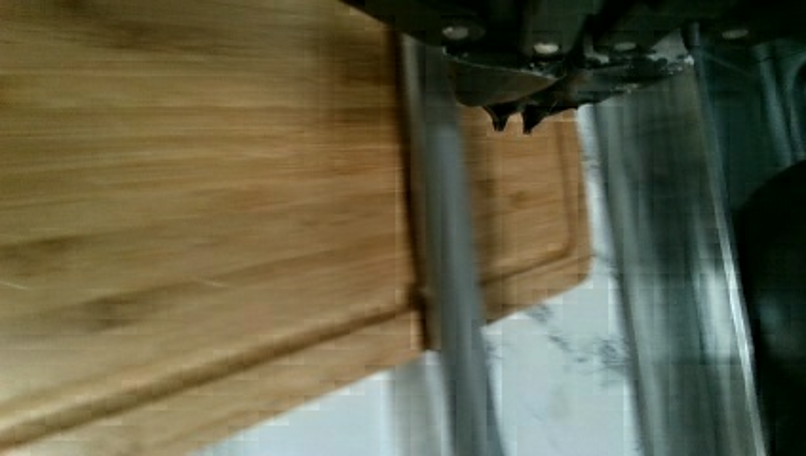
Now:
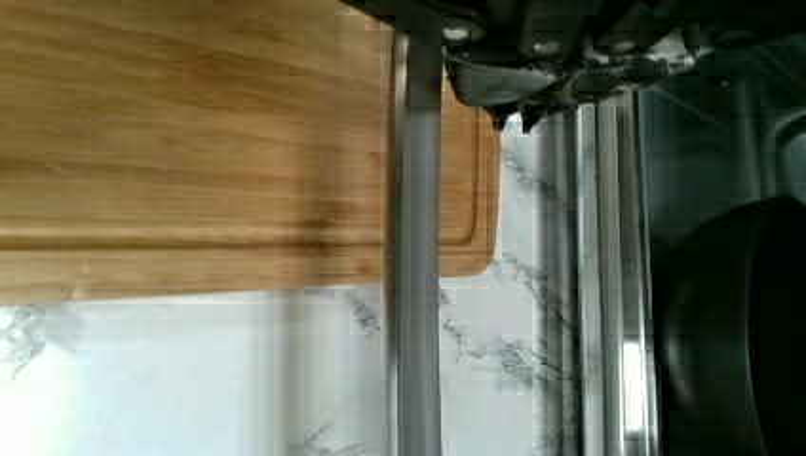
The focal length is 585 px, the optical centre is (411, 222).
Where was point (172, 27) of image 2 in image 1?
[288, 94]
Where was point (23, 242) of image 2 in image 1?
[201, 375]
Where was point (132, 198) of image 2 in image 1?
[289, 295]
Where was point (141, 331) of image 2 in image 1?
[304, 426]
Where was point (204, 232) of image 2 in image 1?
[358, 312]
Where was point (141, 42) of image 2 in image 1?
[264, 119]
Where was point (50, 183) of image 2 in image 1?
[213, 302]
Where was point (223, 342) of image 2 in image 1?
[376, 415]
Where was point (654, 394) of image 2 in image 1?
[754, 366]
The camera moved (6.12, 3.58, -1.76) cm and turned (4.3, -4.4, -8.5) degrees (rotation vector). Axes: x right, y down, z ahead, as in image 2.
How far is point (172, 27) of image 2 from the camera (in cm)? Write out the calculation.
Match in image 1: (288, 94)
Lens distortion: small
Corrected for the turn = (288, 94) rotated by (-4.3, 4.4, 8.5) degrees = (352, 127)
Shift in x = 352 − 172 = 180 px
Pixels from centre = 352 − 411 = -59 px
Depth = (focal length × move right − pixels from centre × move ahead) ÷ shift = (585 × 6.12 − (-59) × (-1.76)) ÷ 180 = (3580.2 − 103.84) ÷ 180 = 3476.36 ÷ 180 = 19.3 cm
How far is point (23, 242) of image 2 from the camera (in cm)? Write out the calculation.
Match in image 1: (201, 375)
Lens distortion: small
Corrected for the turn = (201, 375) rotated by (-4.3, 4.4, 8.5) degrees = (223, 389)
Shift in x = 223 − 23 = 200 px
Pixels from centre = 223 − 411 = -188 px
Depth = (focal length × move right − pixels from centre × move ahead) ÷ shift = (585 × 6.12 − (-188) × (-1.76)) ÷ 200 = (3580.2 − 330.88) ÷ 200 = 3249.32 ÷ 200 = 16.2 cm
